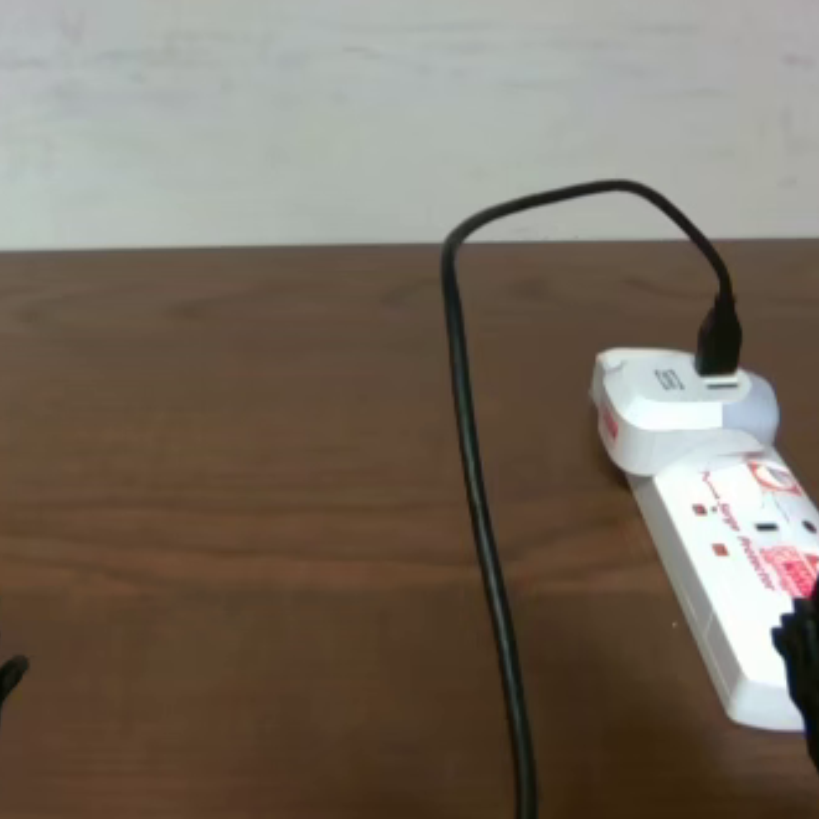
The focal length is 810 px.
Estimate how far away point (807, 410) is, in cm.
41.1
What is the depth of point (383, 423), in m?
0.41
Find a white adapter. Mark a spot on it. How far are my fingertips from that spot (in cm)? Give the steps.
Where the fingertips would meet: pixel (370, 664), depth ≈ 9.5 cm
White adapter: pixel (745, 542), depth ≈ 30.1 cm
Forward = object depth - fingertip depth = 30.1 - 9.5 = 20.6 cm
Right of the fingertips ≈ 14.1 cm
Down from the fingertips ≈ 3.1 cm
Distance = √(forward² + right² + down²) = √(20.6² + 14.1² + 3.1²) = 25.2 cm
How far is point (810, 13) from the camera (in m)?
0.53
